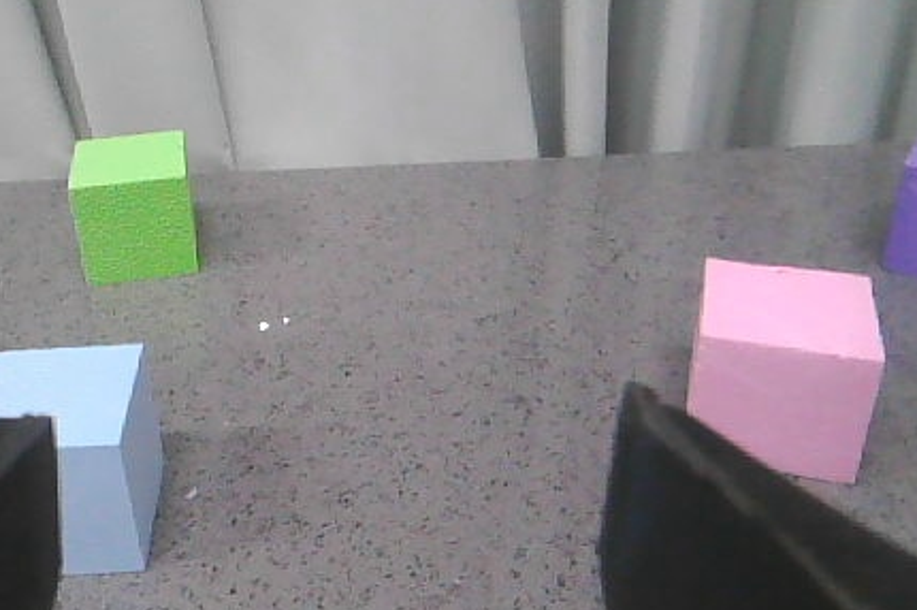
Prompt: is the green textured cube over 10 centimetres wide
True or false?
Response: false

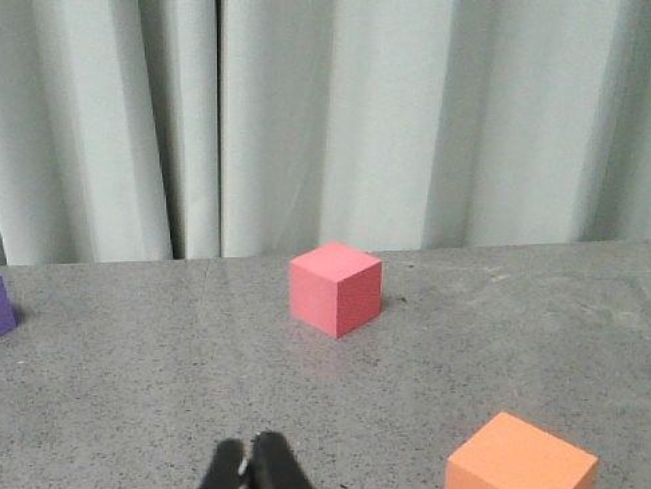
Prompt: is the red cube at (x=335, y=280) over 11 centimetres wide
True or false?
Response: false

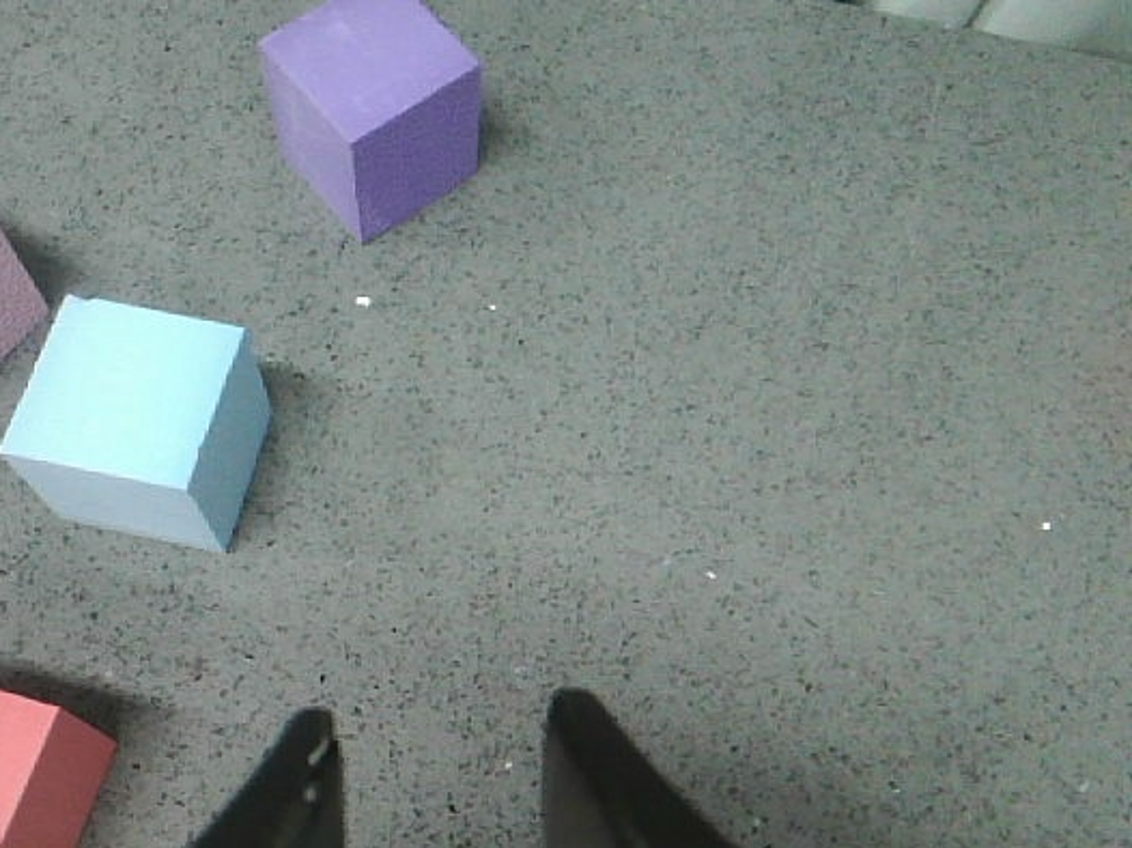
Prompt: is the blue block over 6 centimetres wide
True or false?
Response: true

